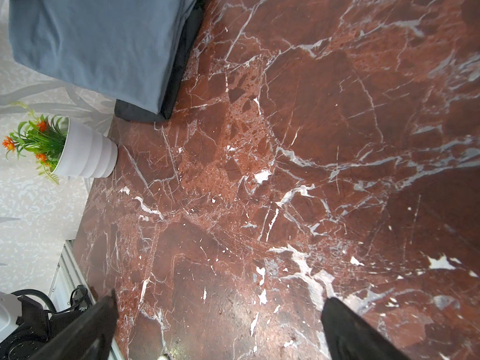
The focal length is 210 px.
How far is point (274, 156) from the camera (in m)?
0.242
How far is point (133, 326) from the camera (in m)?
0.349
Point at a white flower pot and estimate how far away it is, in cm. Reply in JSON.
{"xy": [88, 154], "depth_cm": 47.2}
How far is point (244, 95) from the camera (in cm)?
29.2
